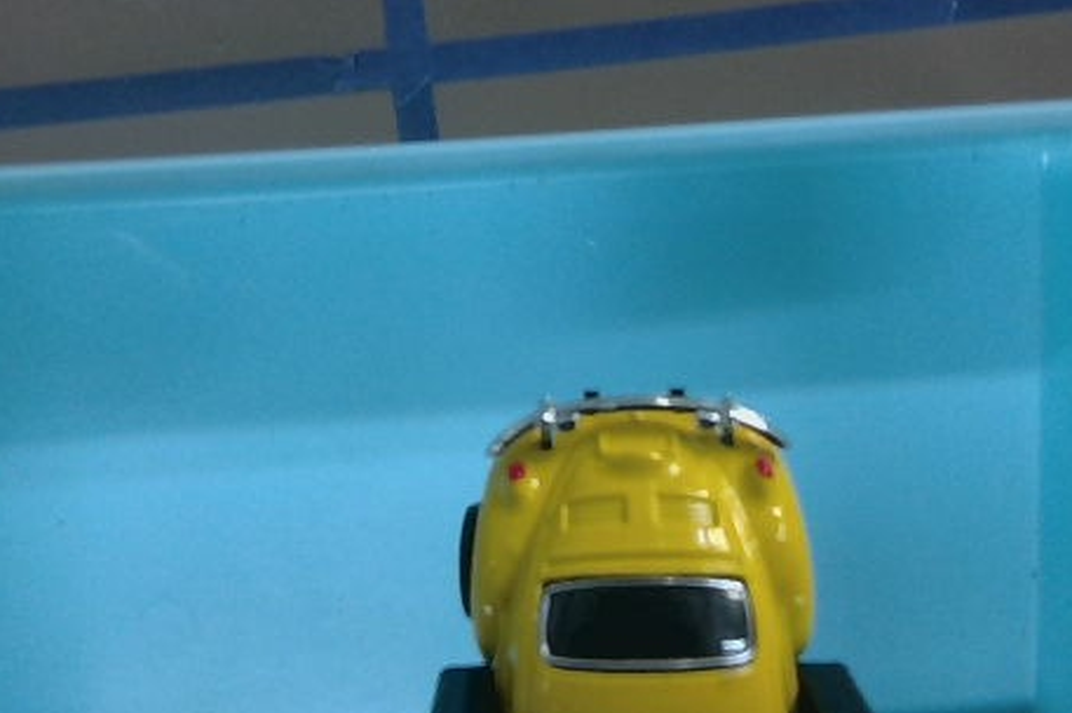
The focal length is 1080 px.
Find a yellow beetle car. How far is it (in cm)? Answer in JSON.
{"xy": [636, 557], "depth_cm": 13.1}
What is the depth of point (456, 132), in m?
0.272
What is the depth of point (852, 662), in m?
0.301
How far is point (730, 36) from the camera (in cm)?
27.3
